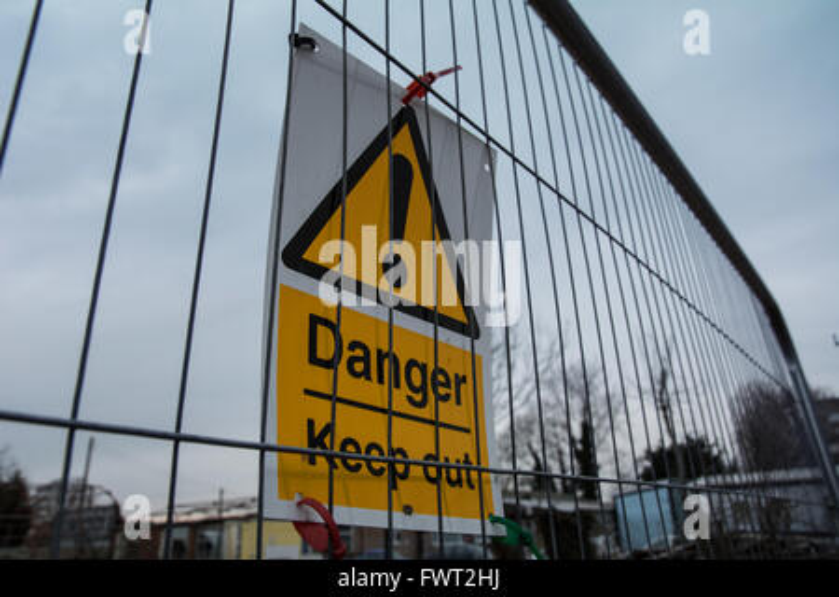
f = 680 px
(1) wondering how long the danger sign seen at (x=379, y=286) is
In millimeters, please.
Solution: 572 millimeters.
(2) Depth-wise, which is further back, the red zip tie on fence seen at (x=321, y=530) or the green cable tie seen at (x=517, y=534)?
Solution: The green cable tie.
